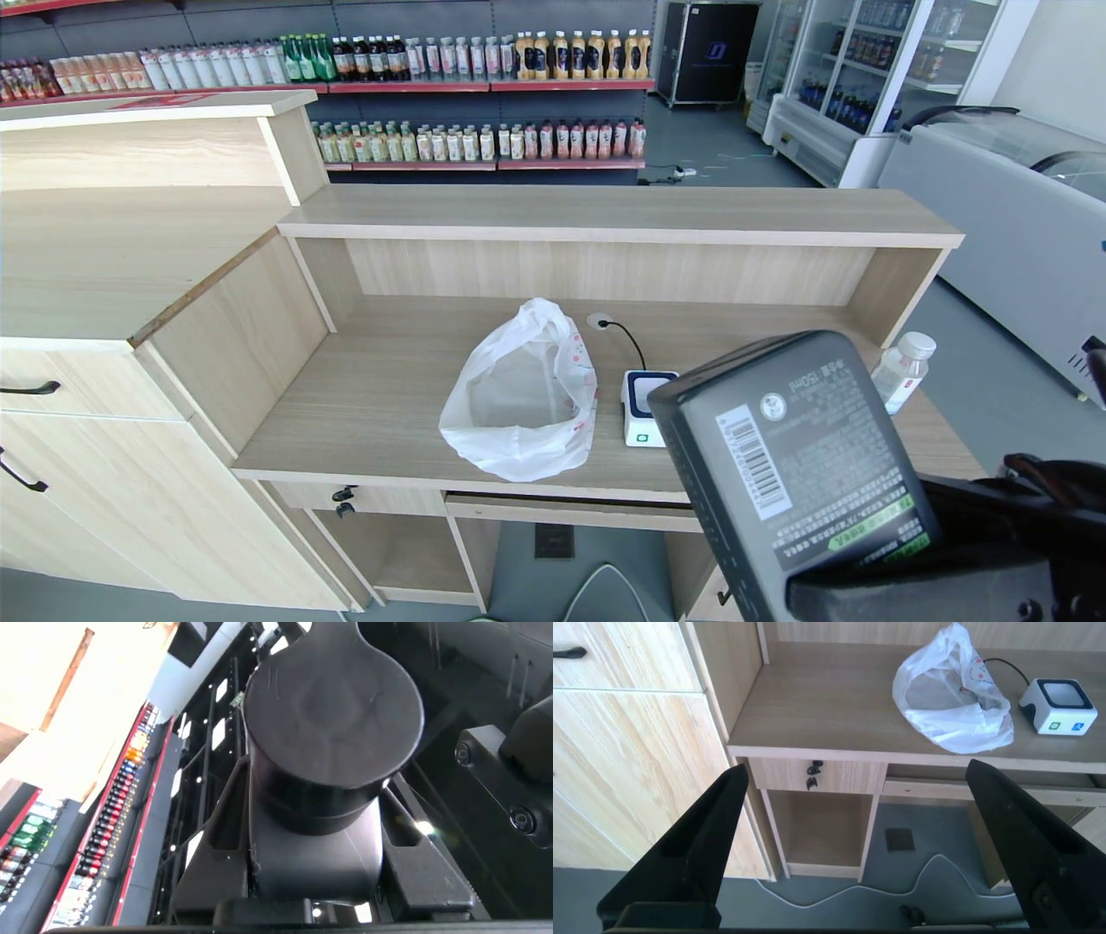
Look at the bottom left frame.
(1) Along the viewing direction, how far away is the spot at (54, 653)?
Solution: 23.8 inches
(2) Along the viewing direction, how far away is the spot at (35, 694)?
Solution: 25.7 inches
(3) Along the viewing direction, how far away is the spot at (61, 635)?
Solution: 23.0 inches
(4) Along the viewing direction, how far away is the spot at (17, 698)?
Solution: 25.7 inches
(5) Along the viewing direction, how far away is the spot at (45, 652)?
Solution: 23.6 inches
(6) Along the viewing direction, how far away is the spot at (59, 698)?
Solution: 25.9 inches
